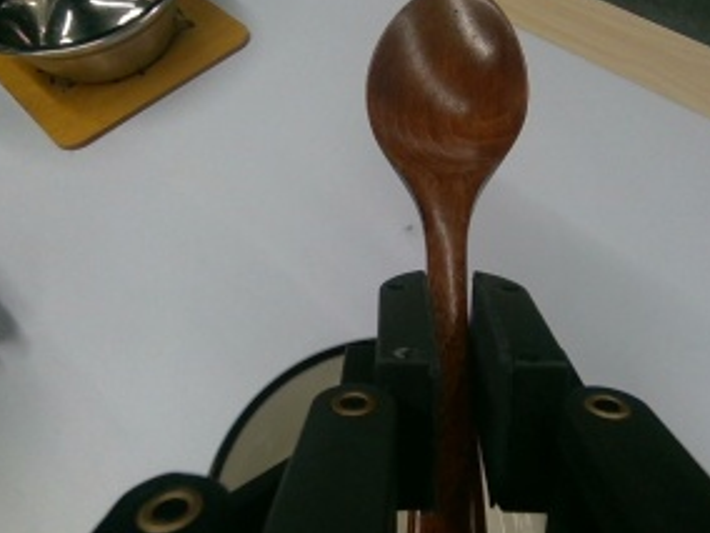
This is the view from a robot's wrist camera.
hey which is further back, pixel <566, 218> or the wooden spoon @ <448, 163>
pixel <566, 218>

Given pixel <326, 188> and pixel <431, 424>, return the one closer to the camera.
pixel <431, 424>

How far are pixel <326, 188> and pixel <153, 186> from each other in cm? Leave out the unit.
10

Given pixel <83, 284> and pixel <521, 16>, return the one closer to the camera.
pixel <83, 284>

